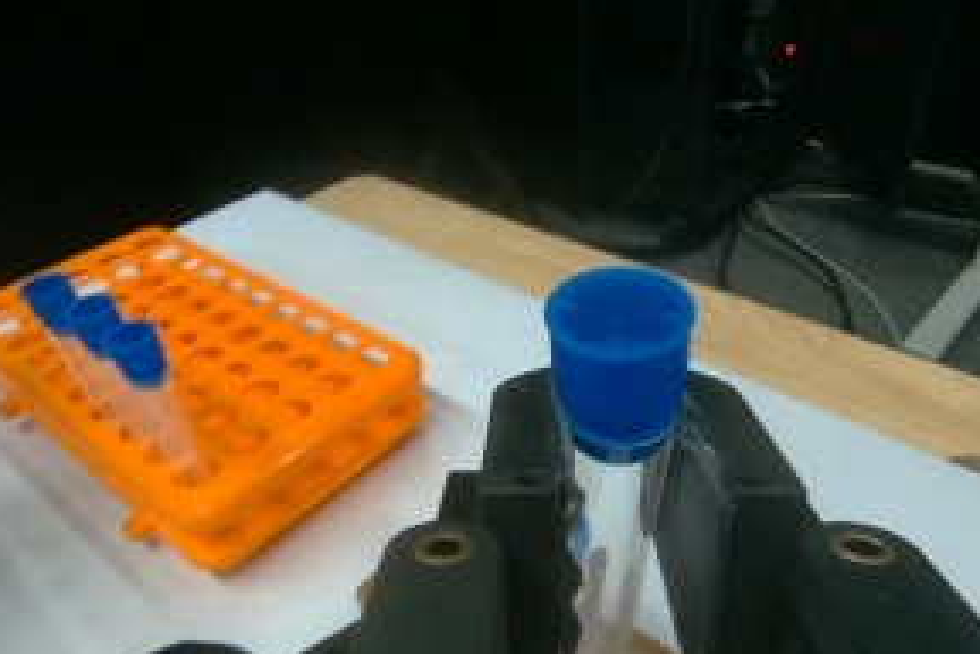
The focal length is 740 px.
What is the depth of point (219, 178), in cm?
125.5
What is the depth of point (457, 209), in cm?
60.4
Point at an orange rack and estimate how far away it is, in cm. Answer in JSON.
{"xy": [301, 386], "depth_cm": 32.3}
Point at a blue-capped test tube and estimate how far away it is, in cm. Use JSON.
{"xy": [134, 345], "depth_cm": 23.5}
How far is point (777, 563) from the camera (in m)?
0.074
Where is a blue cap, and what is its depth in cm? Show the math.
Position in the image: (621, 308)
Opposite edges: (619, 267), (619, 461)
Apparent size = 461 − 267 = 194 px
Physical size ≈ 2.0 cm
Distance = focal length × physical size ÷ apparent size = 740 × 2.0 ÷ 194 = 7.6 cm
